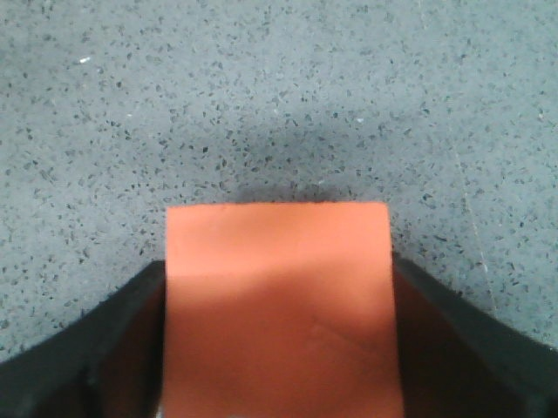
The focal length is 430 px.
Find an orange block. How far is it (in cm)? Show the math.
Location: (280, 331)
Opposite edges: (166, 310), (394, 310)
Size in the image = 394 - 166 = 228 px
Physical size ≈ 5.6 cm
Distance = focal length * physical size / size in the image = 430 * 5.6 / 228 = 10.6 cm
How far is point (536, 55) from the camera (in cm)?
20.8
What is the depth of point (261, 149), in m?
0.18
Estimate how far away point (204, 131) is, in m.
0.18
